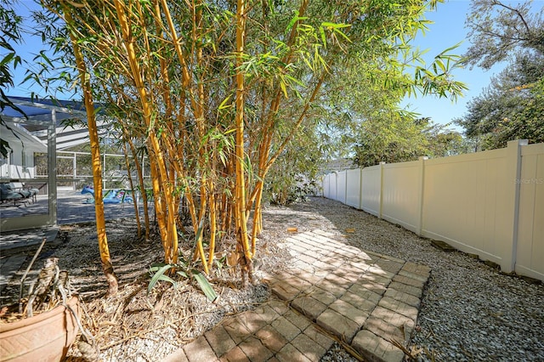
Prompt: How much jaw opening does the yellow bamboo cane located at (95, 162) require?
A: 0.05 m B: 0.01 m C: 0.10 m D: 0.03 m
Response: A

Prompt: What's your best estimate of how long the vinyl fence post located at (512, 202) is?
A: 1.16 m B: 1.87 m
Response: B

Prompt: Where along the depth axis is the yellow bamboo cane located at (95, 162), counting from the camera?
A: 5.31 m B: 11.05 m C: 1.22 m D: 2.55 m
Response: D

Prompt: How wide do my fingers need to spread to hold the vinyl fence post located at (512, 202)?
A: 0.18 m B: 0.27 m C: 0.12 m D: 0.40 m
Response: C

